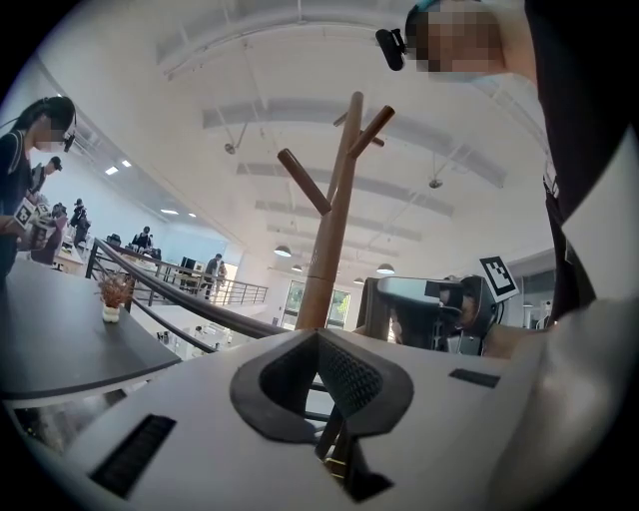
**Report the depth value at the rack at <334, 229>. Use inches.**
Depth: 5.7 inches.

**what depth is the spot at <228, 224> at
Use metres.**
3.963 metres, roughly.

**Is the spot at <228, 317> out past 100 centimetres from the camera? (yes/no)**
no

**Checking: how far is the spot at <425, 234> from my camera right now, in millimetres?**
That's 4125 millimetres.

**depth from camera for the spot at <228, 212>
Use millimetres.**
About 3817 millimetres.

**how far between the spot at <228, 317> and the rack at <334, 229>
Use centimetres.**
About 79.7 centimetres, straight-line.

